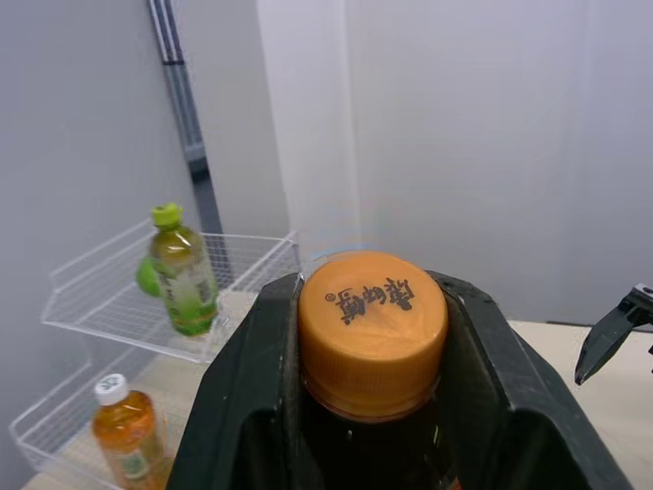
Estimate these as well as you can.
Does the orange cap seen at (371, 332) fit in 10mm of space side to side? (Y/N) N.
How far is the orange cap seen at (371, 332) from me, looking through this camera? 7.3cm.
